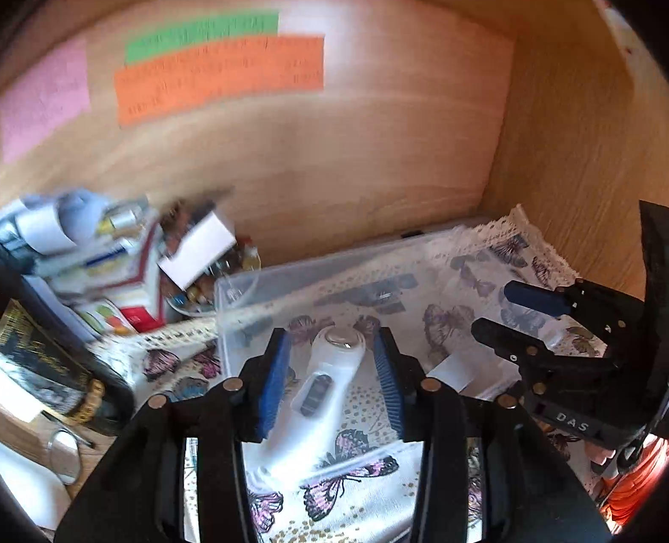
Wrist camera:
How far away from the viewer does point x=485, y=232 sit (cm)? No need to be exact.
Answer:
~36cm
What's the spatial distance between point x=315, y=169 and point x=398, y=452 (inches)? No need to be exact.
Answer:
~12in
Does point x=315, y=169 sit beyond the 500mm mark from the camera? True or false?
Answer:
false
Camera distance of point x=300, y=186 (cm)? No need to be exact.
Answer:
~29cm
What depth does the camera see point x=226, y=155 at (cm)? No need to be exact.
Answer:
~23cm
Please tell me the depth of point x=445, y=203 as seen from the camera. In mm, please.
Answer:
~401mm
